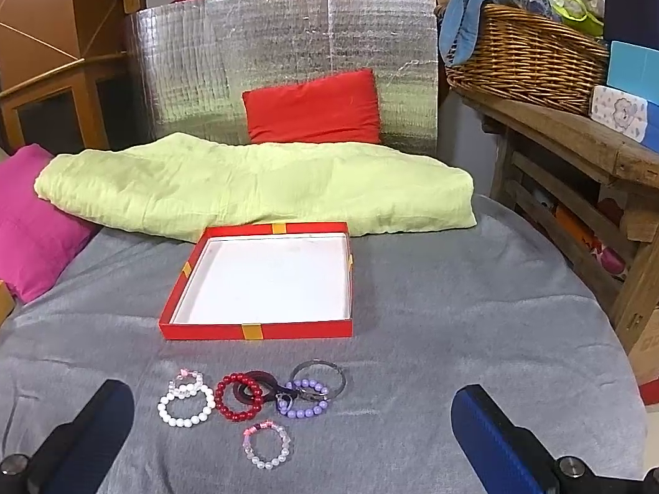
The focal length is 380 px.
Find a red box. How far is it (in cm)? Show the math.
Pixel: (299, 267)
Edge pixels: (176, 282), (352, 280)
Apparent span = √((352 - 176)² + (282 - 280)²) = 176 px
Actual span ≈ 27.9 cm
Distance from the camera = focal length × actual span / apparent span = 380 × 27.9 / 176 = 60.2 cm
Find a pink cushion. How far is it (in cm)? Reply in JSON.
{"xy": [15, 234], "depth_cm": 64.7}
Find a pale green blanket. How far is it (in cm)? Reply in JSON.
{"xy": [174, 186], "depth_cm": 74.6}
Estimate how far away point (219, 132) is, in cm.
123.9
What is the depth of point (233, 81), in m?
1.13
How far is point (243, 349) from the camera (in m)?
0.49
